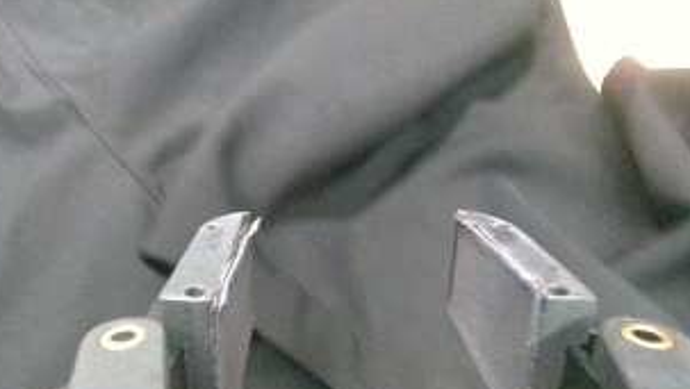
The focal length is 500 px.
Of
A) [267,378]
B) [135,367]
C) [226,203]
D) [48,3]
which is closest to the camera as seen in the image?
[135,367]

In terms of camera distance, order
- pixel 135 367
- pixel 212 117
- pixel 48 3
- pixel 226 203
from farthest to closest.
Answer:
pixel 48 3
pixel 212 117
pixel 226 203
pixel 135 367

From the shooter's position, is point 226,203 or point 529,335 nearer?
point 529,335

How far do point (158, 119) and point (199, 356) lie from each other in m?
0.177

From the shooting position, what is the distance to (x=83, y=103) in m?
0.221

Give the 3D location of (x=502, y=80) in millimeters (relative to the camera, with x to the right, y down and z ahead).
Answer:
(78, -57, 258)

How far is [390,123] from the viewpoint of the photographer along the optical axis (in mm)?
215

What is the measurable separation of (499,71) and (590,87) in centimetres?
5.5

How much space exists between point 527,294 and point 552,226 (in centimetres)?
14.4

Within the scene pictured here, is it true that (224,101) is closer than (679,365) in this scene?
No

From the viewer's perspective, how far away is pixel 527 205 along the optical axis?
0.217 metres

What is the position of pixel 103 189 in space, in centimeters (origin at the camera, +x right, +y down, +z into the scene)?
(-10.0, -0.2, 19.7)

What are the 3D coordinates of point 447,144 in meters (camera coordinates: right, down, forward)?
(0.048, -0.023, 0.241)

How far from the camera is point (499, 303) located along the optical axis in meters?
0.087

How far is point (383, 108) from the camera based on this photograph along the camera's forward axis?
0.699 feet

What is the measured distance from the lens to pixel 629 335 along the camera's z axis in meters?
0.069

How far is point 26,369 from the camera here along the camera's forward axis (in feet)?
0.493

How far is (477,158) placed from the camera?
237 mm

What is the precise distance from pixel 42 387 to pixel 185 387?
0.369 ft

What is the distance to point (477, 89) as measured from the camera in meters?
0.249

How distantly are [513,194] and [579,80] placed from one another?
93mm

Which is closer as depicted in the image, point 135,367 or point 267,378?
point 135,367

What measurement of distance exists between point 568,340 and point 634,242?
160 millimetres
